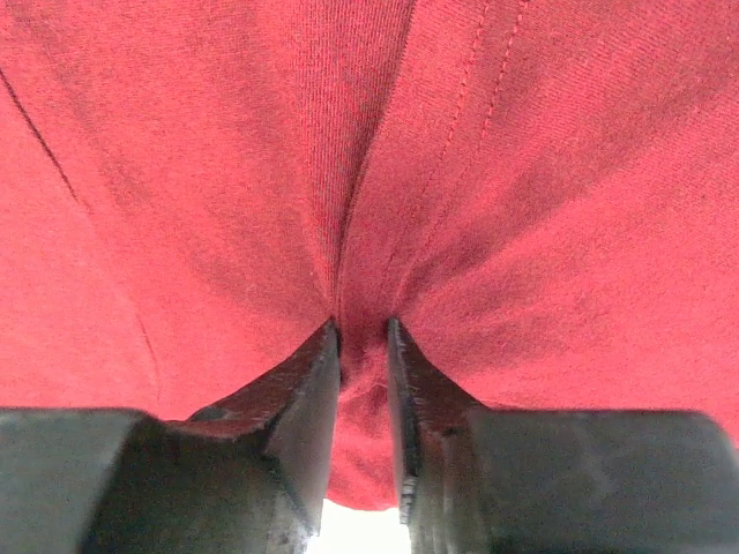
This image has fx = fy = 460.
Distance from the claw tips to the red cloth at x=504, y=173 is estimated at 6.8 centimetres.
